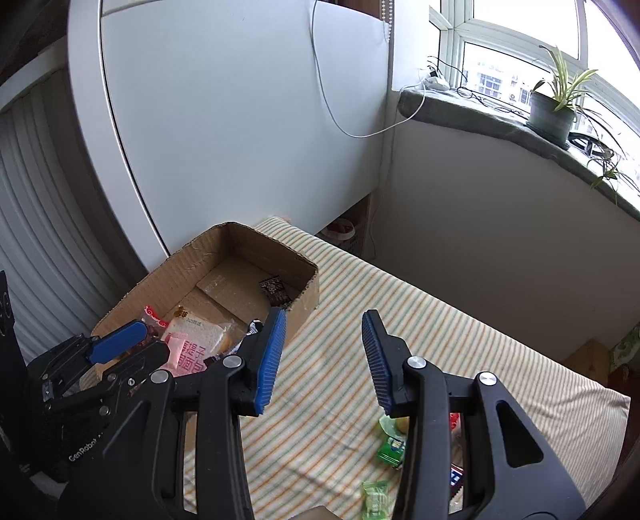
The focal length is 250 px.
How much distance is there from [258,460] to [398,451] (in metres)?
0.130

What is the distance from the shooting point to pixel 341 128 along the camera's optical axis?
1.585 feet

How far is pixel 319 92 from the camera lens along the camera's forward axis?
1.255 feet

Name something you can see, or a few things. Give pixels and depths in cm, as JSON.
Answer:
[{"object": "white wall panel", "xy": [240, 120], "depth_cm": 30.1}]

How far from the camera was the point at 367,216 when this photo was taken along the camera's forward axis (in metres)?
0.828

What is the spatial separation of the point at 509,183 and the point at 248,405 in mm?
660

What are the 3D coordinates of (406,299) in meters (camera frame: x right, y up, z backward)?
(0.108, -0.059, -0.297)

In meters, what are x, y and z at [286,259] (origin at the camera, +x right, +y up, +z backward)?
(-0.041, -0.007, -0.291)

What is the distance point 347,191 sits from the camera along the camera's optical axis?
0.629 metres

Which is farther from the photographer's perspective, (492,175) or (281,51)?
(492,175)

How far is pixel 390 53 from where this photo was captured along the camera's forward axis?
463 millimetres

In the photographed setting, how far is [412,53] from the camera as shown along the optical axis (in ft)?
1.720

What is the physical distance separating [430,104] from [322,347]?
598 millimetres

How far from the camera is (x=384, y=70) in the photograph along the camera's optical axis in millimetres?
490

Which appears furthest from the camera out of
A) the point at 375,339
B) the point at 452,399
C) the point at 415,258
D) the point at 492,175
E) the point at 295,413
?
the point at 415,258

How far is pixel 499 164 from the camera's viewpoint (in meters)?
0.453

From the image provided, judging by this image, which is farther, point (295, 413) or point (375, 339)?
point (295, 413)

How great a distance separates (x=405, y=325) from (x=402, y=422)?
0.385ft
